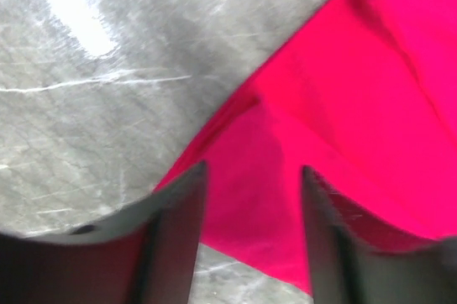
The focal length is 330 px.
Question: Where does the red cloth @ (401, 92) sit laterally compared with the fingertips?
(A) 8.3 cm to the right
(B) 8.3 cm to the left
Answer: (A)

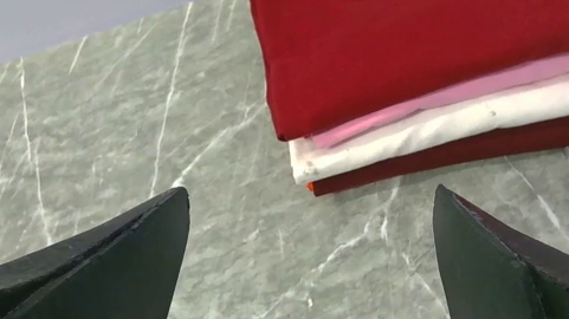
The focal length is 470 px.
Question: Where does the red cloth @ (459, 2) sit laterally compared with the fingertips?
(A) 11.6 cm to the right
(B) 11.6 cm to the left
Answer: (A)

